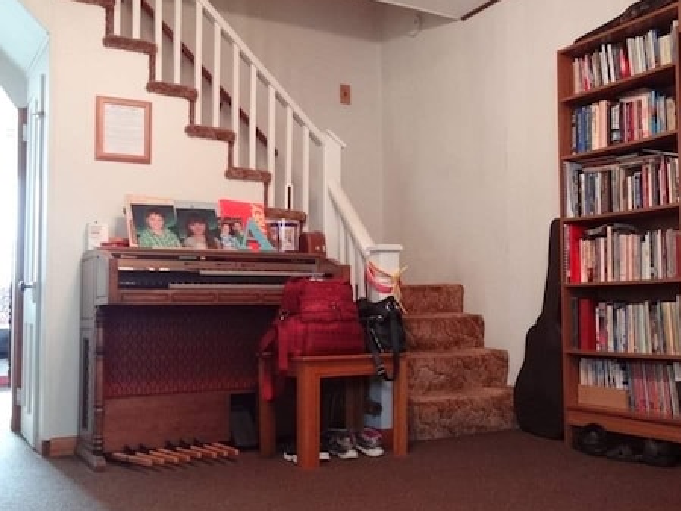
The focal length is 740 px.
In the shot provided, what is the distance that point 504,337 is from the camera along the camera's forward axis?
4.30 m

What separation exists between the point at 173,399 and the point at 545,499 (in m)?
1.85

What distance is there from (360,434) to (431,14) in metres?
2.96

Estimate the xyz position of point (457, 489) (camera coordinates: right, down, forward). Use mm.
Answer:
(431, 860, 2710)

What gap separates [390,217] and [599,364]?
236 centimetres

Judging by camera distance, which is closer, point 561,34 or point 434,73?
point 561,34

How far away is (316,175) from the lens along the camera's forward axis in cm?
502

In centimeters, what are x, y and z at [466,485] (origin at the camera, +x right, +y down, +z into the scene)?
(47, 86, 275)

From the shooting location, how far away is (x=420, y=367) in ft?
13.0

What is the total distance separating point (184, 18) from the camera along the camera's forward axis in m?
4.85

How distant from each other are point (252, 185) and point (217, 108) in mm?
444

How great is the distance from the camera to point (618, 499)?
2.52m

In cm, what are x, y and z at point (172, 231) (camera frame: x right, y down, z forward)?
(-80, -12, 363)

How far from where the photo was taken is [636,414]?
3.16 m

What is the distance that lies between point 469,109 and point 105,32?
7.12ft

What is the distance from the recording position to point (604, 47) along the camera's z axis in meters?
3.44

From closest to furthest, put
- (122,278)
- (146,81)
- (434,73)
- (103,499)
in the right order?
(103,499) < (122,278) < (146,81) < (434,73)

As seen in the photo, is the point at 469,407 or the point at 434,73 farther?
the point at 434,73

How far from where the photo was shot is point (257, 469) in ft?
10.4

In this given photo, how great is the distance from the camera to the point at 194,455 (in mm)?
3369

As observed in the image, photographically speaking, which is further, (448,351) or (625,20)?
(448,351)

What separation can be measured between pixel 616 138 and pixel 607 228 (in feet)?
1.36

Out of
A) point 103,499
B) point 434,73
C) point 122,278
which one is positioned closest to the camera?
point 103,499
